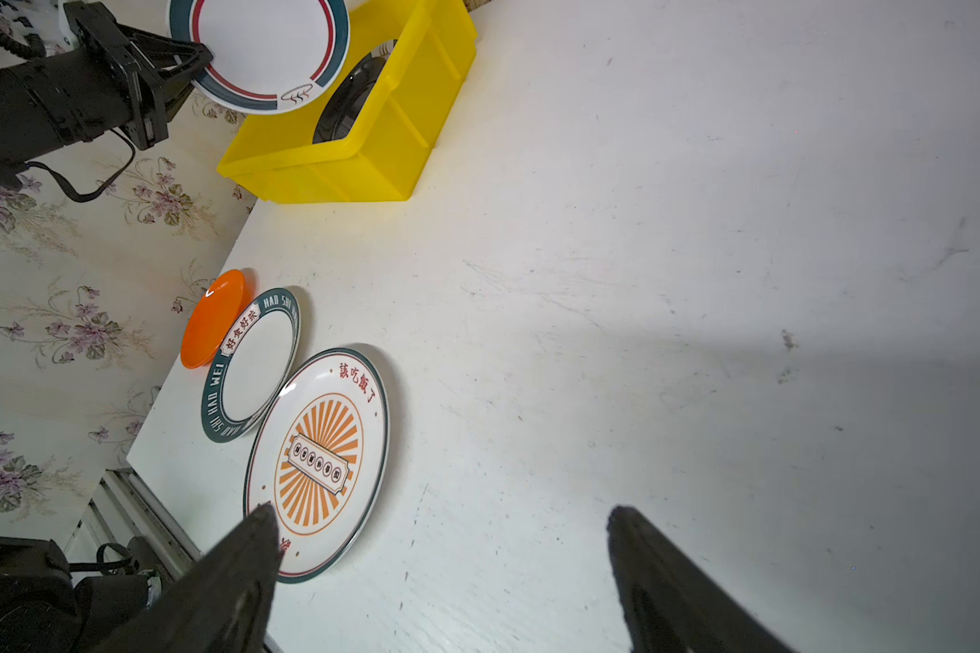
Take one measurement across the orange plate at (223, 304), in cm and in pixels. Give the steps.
Actual size ≈ 15.0 cm
Edges: (183, 364), (242, 274)
Size in pixels = √((242 - 183)² + (364 - 274)²) = 108 px
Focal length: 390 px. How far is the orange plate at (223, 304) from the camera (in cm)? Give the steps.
Depth = focal length · actual size / size in pixels = 390 · 15.0 / 108 = 54.2 cm
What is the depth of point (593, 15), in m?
0.390
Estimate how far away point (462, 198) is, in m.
0.389
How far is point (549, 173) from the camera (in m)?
0.336
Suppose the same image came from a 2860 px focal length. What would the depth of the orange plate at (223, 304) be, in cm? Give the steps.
Depth = focal length · actual size / size in pixels = 2860 · 15.0 / 108 = 397.2 cm
